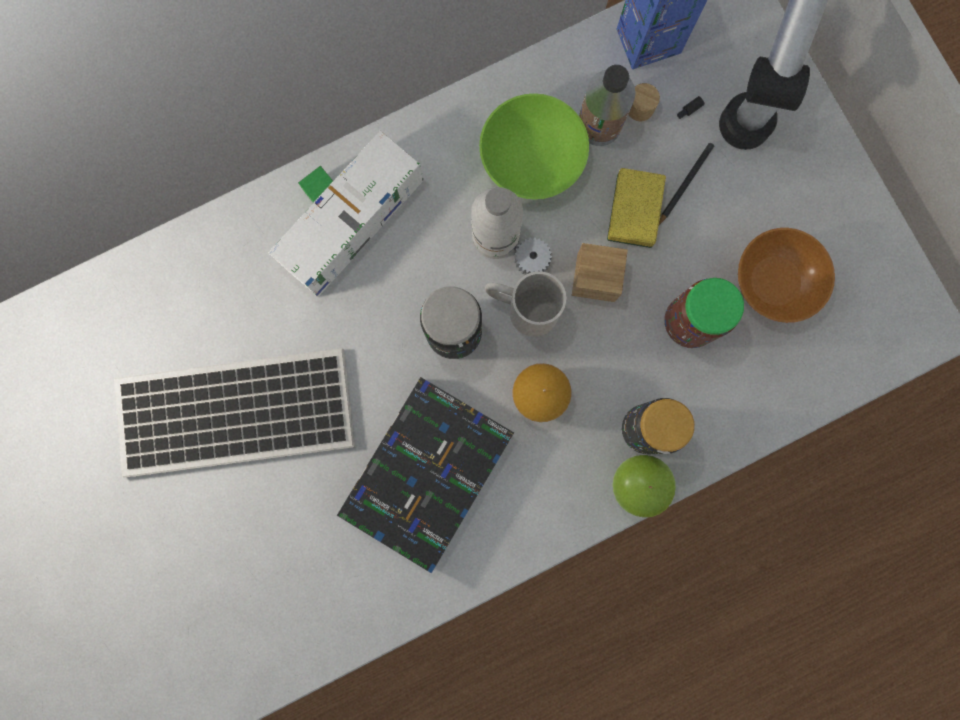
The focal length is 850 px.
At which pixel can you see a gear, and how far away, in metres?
[533,250], 1.119 metres

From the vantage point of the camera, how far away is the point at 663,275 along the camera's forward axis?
113.9 cm

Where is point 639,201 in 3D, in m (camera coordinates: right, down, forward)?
(0.211, -0.209, 1.124)

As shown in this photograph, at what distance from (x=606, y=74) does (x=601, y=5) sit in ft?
2.869

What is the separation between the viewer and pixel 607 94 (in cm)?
103.4

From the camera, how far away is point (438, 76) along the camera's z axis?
1730 mm

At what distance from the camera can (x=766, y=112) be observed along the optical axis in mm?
1067

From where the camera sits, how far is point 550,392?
1052 mm

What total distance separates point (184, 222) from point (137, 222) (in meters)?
0.626

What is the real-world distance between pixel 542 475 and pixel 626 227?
13.52 inches

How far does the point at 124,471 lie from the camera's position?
1.096 metres

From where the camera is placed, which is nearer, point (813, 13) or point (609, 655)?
point (813, 13)

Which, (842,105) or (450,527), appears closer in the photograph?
(450,527)

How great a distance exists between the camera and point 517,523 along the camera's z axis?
1102 millimetres

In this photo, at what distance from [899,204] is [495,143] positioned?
58.8 centimetres

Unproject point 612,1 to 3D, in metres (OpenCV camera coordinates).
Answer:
(0.330, -0.893, 2.121)

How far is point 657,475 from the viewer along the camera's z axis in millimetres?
1040

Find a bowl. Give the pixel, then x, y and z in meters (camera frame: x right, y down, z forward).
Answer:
(534, 146), at (0.074, -0.290, 1.155)

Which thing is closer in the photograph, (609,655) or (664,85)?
(664,85)
